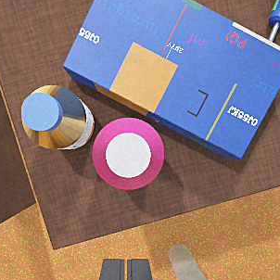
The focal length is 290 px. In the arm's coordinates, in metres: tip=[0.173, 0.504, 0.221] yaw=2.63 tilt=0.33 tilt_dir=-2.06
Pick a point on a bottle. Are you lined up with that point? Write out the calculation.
Bottle: pixel (128, 153)
Spot straight below the gripper: (127, 187)
Offset right in the picture ≈ 0.001 m
Offset up in the picture ≈ 0.045 m
Picture right, in the arm's axes = (cos(yaw), sin(yaw)) = (cos(2.63), sin(2.63)) = (-0.872, 0.490)
Picture up, in the arm's axes = (-sin(yaw), cos(yaw)) = (-0.490, -0.872)
Move = offset right × picture right + offset up × picture up = 0.001 × (-0.872, 0.490) + 0.045 × (-0.490, -0.872) = (-0.023, -0.039) m
Goal = tip + move = (0.173, 0.504) + (-0.023, -0.039) = (0.150, 0.465) m
Length of the move = √((-0.023)² + (-0.039)²) = 0.045 m
Lined up (within 0.02 m)? 0.045 ≥ 0.02, so no
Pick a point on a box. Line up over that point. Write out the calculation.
Box: pixel (180, 67)
Spot straight below the gripper: (127, 187)
Offset right in the picture ≈ 0.054 m
Offset up in the picture ≈ 0.132 m
Picture right, in the arm's axes = (cos(yaw), sin(yaw)) = (cos(2.63), sin(2.63)) = (-0.872, 0.490)
Picture up, in the arm's axes = (-sin(yaw), cos(yaw)) = (-0.490, -0.872)
Move = offset right × picture right + offset up × picture up = 0.054 × (-0.872, 0.490) + 0.132 × (-0.490, -0.872) = (-0.112, -0.089) m
Goal = tip + move = (0.173, 0.504) + (-0.112, -0.089) = (0.061, 0.415) m
Length of the move = √((-0.112)² + (-0.089)²) = 0.143 m
Already lined up (within 0.02 m)? 0.143 ≥ 0.02, so no
